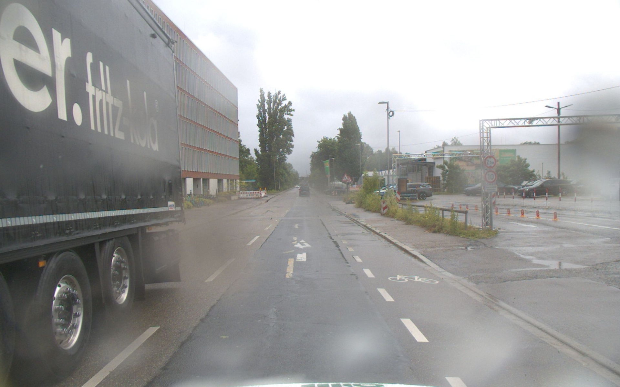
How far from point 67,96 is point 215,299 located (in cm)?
353

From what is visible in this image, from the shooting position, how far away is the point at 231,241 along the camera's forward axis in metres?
15.1

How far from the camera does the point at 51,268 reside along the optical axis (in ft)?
12.3

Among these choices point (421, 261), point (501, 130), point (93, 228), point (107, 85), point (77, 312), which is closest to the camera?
point (77, 312)

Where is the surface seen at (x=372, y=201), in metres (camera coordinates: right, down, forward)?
(4.05, 0.73, 36.85)

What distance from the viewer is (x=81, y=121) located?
4050mm

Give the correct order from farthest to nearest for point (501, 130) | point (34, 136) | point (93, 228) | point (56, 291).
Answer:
point (501, 130) → point (93, 228) → point (56, 291) → point (34, 136)

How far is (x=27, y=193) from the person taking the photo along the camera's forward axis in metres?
3.40

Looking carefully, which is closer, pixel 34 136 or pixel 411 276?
pixel 34 136

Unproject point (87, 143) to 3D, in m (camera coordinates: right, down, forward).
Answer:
(-2.07, -0.40, 4.75)

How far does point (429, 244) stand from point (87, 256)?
10.6 meters

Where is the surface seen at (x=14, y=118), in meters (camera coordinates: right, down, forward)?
(-1.97, -0.45, 3.42)

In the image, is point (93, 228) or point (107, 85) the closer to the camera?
point (93, 228)

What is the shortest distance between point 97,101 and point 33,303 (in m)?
2.02

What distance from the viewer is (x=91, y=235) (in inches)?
188

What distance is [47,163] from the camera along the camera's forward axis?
3881 millimetres

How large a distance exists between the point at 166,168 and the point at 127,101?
1.05 metres

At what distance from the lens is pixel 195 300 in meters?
6.82

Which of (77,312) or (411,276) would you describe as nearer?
(77,312)

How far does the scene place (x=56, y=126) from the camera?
4.05 meters

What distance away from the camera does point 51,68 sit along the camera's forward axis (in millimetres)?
3961

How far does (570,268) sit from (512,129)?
7.99 m

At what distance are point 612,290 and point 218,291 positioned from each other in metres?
5.68
